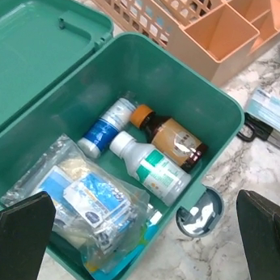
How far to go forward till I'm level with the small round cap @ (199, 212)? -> 6.1 centimeters
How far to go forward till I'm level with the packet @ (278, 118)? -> 25.2 centimeters
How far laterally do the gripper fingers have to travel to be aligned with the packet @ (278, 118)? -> 18.0 centimeters right
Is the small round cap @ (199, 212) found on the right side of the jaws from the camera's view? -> Yes
